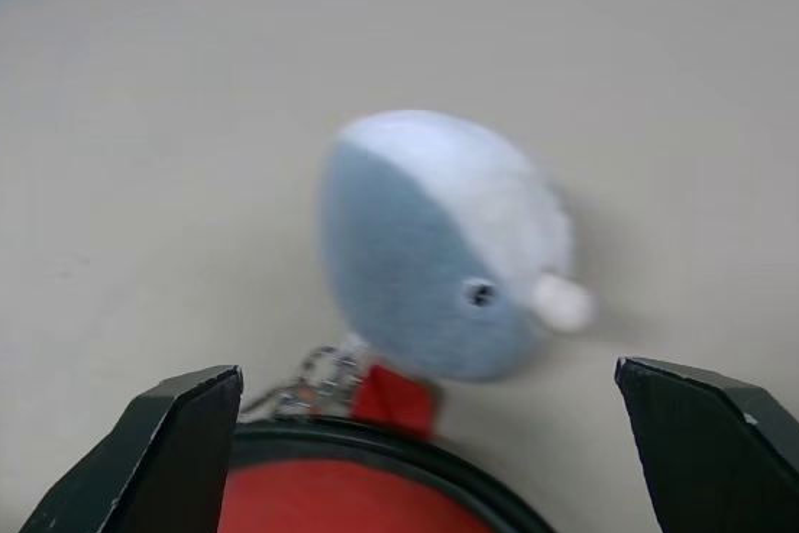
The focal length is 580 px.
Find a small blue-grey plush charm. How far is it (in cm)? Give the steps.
Location: (449, 239)
Endpoints: (408, 112), (486, 378)
Size in pixels = sqrt((486 - 408)^2 + (378 - 112)^2) = 277 px
Physical size: about 7.8 cm
Distance = focal length * physical size / size in pixels = 580 * 7.8 / 277 = 16.3 cm
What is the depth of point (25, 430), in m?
0.218
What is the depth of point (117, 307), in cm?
24.5
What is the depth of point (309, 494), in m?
0.162
